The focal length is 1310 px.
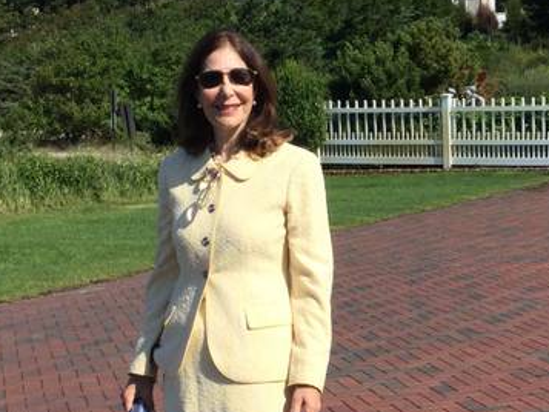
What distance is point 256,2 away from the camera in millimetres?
31898

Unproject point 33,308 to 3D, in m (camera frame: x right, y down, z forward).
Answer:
(-1.89, 0.81, 10.51)

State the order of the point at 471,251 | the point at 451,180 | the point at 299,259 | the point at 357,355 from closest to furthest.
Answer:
the point at 299,259, the point at 357,355, the point at 471,251, the point at 451,180

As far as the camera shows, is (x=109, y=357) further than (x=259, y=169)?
Yes

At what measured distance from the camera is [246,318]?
3200mm

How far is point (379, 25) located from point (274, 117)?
32273 mm

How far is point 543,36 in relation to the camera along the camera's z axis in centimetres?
7374

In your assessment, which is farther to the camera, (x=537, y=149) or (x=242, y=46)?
(x=537, y=149)

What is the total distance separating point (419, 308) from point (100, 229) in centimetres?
680

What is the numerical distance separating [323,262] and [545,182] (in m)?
17.0

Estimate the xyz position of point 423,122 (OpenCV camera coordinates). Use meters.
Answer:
(2.68, -1.51, 23.42)

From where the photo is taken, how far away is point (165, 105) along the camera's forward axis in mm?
27090

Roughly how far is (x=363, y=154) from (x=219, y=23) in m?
10.7

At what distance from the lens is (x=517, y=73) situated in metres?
30.0

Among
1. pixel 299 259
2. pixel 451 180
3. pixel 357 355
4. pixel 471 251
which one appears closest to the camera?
pixel 299 259

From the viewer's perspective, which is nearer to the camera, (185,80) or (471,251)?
(185,80)

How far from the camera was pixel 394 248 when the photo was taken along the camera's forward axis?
42.2 ft

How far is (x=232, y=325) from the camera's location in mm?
3204

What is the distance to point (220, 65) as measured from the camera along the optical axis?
3.29 metres

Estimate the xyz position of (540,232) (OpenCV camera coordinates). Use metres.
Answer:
(2.74, 0.27, 13.28)

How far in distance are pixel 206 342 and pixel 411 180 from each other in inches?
713

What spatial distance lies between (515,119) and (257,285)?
1931 centimetres

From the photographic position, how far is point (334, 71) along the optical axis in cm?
2803
